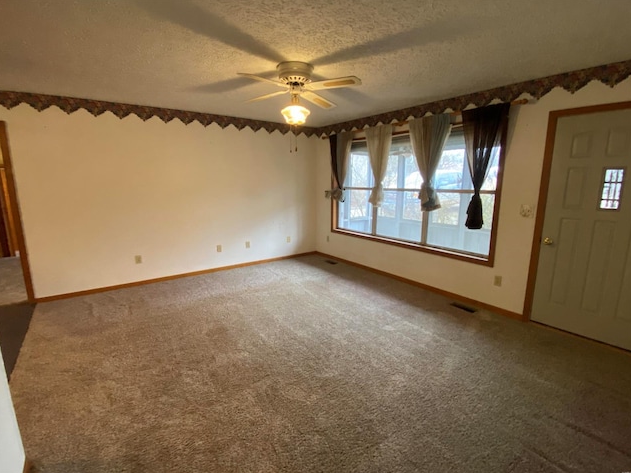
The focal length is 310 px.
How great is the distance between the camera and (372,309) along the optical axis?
135 inches

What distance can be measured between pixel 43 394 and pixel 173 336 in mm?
940

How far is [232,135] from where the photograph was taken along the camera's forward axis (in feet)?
15.3

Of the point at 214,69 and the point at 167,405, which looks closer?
the point at 167,405

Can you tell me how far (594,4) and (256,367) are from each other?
3.06m

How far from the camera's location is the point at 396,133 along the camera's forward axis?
4226 mm

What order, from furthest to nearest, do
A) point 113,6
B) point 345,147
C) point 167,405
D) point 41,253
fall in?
point 345,147 > point 41,253 > point 167,405 > point 113,6

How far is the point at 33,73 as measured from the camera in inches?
105

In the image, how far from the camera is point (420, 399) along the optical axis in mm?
2039

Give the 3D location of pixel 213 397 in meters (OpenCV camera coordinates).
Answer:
(-0.69, 1.08, 2.06)

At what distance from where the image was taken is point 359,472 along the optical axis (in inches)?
60.4

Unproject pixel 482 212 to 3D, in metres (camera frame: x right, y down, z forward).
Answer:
(1.86, -0.27, 3.44)

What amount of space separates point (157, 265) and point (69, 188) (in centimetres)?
139

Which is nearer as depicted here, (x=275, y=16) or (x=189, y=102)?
(x=275, y=16)

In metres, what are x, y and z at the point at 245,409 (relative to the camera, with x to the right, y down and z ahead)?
(-0.45, 1.10, 1.96)

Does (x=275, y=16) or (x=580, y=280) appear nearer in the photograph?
(x=275, y=16)

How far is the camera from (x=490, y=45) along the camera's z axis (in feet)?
7.04

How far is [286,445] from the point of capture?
5.55 feet

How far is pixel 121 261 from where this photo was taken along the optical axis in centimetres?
407

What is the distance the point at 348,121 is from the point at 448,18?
3.15m

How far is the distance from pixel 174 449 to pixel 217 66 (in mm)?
2684

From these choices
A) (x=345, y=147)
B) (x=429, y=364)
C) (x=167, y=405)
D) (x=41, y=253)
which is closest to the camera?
(x=167, y=405)

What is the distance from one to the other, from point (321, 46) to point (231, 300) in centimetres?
279
